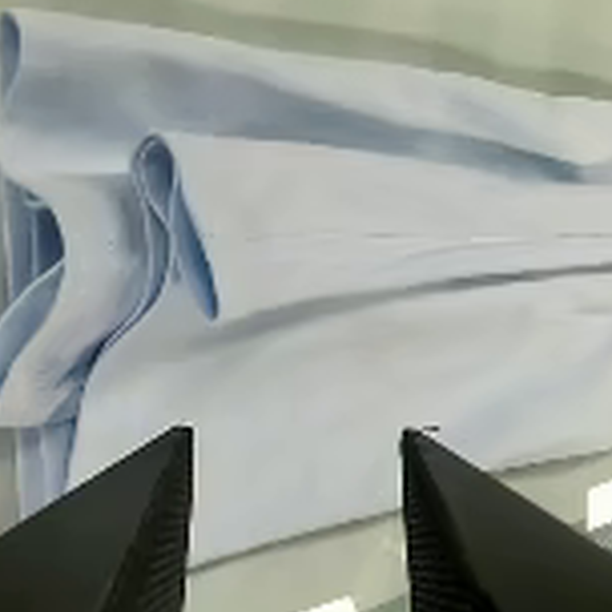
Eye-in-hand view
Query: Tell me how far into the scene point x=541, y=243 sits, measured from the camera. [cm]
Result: Its depth is about 42.7 cm.
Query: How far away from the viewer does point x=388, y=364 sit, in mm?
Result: I'd estimate 369 mm.
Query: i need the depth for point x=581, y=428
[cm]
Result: 47.7 cm from the camera.
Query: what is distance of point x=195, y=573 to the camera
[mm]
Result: Point x=195, y=573 sits about 318 mm away.
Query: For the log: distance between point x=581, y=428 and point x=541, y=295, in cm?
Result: I get 8.4 cm.
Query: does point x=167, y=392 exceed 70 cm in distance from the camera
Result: no
